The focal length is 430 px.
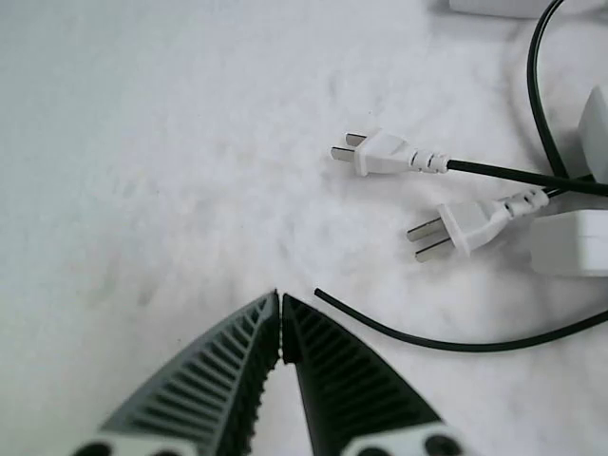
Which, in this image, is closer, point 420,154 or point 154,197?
point 420,154

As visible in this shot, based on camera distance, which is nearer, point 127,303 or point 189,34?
point 127,303

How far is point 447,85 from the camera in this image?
182mm

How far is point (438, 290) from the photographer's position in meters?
0.159

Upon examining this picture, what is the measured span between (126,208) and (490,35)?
177 millimetres

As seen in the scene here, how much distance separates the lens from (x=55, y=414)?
175 millimetres

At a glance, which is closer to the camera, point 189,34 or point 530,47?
point 530,47

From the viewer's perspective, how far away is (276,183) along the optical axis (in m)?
0.186

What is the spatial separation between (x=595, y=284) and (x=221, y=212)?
0.143 metres

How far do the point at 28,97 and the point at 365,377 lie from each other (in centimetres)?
23.4

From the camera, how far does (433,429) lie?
0.077 meters

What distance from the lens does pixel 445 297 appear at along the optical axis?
0.517 ft

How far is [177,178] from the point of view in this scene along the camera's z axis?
198mm

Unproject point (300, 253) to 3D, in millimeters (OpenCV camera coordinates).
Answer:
(3, 12, 174)

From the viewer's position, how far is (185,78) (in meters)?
0.214

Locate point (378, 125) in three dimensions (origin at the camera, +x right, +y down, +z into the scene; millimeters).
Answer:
(36, -41, 184)

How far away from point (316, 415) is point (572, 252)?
0.096 m
